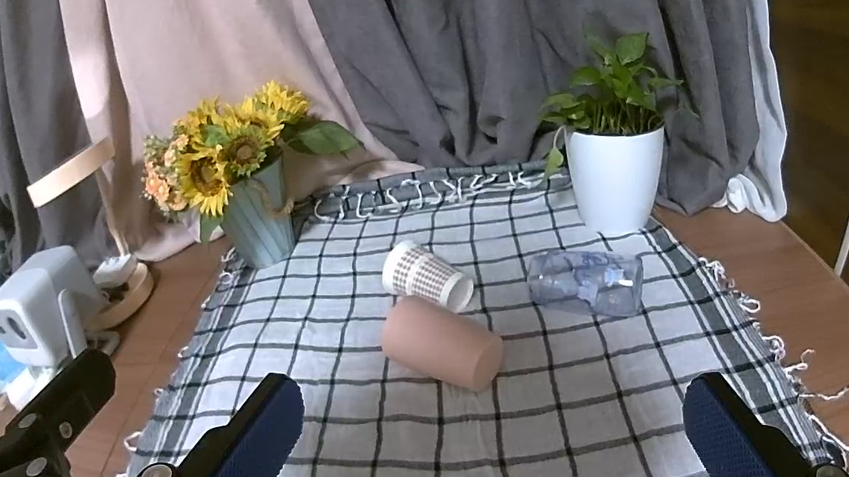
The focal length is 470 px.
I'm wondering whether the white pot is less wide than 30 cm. yes
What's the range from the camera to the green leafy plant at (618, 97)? 56.4 cm
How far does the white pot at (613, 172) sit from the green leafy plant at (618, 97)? 9.8 cm
